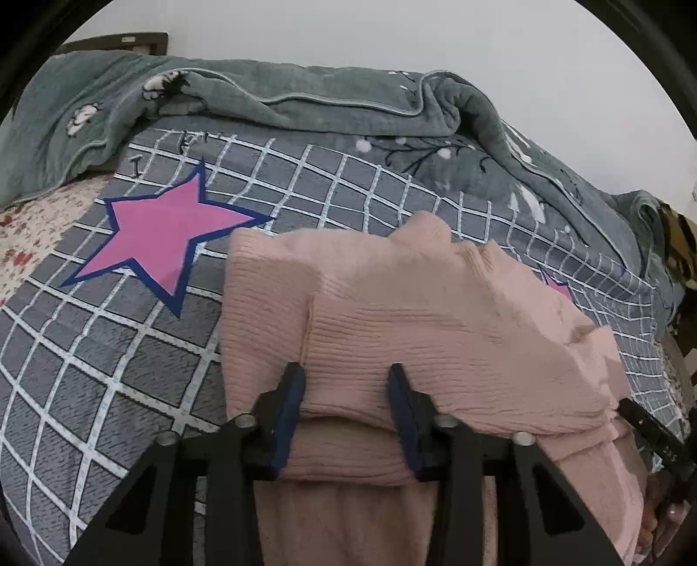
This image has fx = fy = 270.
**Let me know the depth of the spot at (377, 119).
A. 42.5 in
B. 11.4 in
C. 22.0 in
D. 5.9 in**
B

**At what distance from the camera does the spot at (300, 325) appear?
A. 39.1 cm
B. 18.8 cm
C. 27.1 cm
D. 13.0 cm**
D

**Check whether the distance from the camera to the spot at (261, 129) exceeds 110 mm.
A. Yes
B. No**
A

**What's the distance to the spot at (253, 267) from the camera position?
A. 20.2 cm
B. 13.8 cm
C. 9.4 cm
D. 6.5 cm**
B

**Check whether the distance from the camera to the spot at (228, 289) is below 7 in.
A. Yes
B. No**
A

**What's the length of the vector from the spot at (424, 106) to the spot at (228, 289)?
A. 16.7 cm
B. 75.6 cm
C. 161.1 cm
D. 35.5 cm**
D

